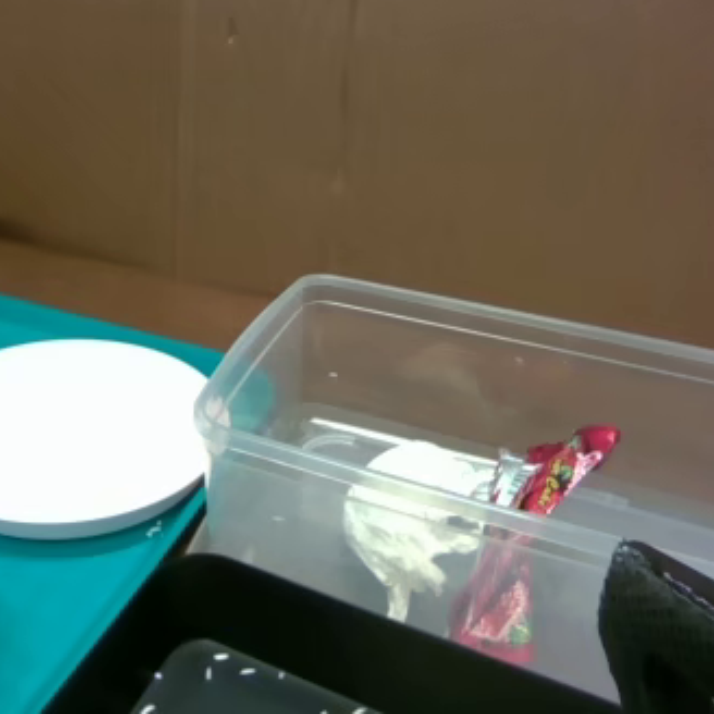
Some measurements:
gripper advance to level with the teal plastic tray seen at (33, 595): 17 cm
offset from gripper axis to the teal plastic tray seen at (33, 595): 10 cm left, 17 cm down
